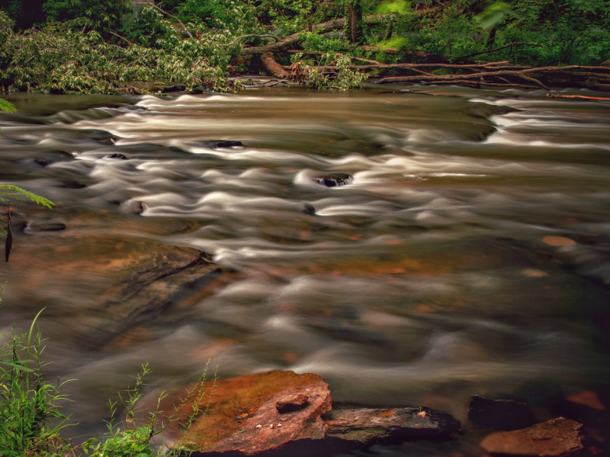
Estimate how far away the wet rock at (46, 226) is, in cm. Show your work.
Edge pixels: (27, 226), (66, 226)
Real size ≈ 36.5 cm
Size in pixels = 66 - 27 = 39 px
Focal length ≈ 540 px
Depth = focal length · real size / size in pixels = 540 · 36.5 / 39 = 505.4 cm
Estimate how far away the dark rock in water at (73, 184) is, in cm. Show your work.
Edge pixels: (61, 184), (86, 186)
Real size ≈ 30.3 cm
Size in pixels = √((86 - 61)² + (186 - 184)²) = 25 px
Depth = focal length · real size / size in pixels = 540 · 30.3 / 25 = 654.5 cm
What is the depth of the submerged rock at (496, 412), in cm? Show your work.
Edge pixels: (469, 410), (532, 417)
Real size ≈ 30.5 cm
Size in pixels = √((532 - 469)² + (417 - 410)²) = 63 px
Depth = focal length · real size / size in pixels = 540 · 30.5 / 63 = 261.4 cm
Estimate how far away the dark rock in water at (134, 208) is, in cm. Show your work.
Edge pixels: (121, 205), (146, 208)
Real size ≈ 27.3 cm
Size in pixels = √((146 - 121)² + (208 - 205)²) = 25 px
Depth = focal length · real size / size in pixels = 540 · 27.3 / 25 = 589.7 cm
